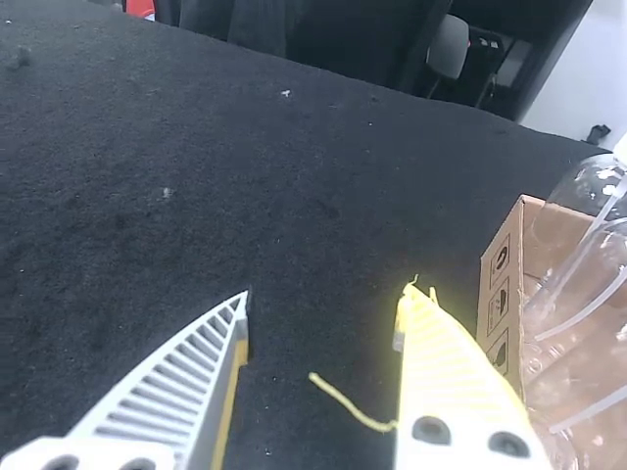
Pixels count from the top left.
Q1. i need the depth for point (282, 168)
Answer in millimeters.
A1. It's about 331mm away.

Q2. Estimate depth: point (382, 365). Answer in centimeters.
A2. About 22.8cm from the camera.

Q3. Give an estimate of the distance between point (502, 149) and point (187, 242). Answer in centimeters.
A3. Around 27.9cm.

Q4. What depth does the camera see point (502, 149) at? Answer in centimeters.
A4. About 38.6cm from the camera.

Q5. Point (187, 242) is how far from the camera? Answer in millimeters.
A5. I'd say 269mm.

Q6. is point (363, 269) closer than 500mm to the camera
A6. yes

